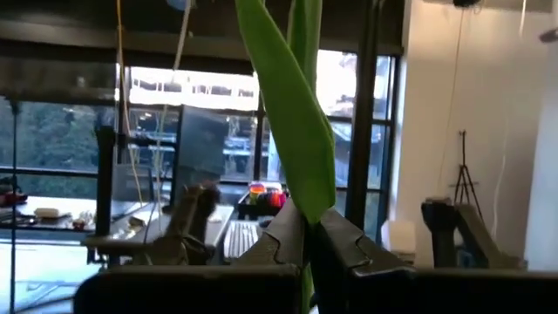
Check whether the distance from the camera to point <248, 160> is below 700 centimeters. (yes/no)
yes
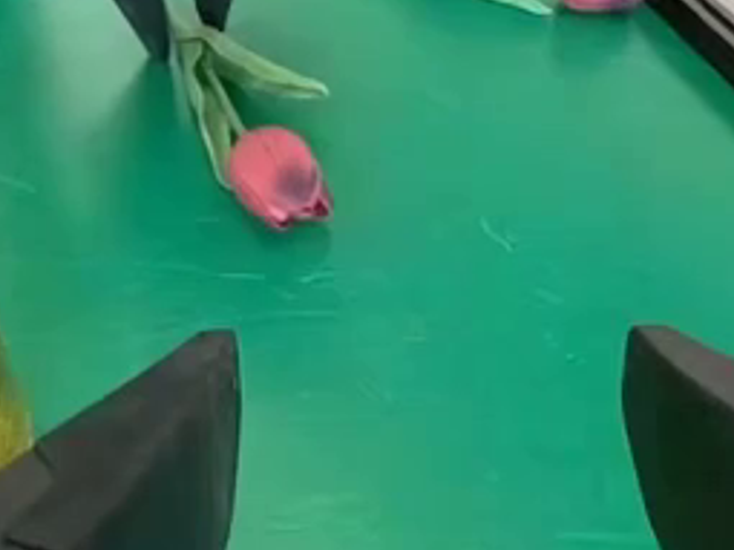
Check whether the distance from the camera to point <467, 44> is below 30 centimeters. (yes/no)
no
